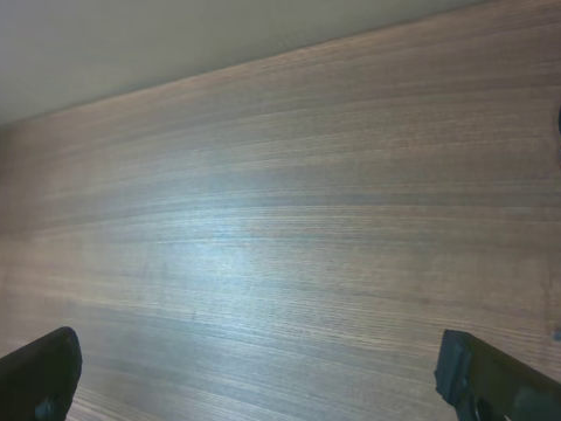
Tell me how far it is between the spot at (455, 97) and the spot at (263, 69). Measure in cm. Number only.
27.0
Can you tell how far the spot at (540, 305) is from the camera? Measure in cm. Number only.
33.7
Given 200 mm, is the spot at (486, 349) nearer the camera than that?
Yes
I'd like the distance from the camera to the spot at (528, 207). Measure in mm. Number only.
361
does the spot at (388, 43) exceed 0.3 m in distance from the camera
Yes
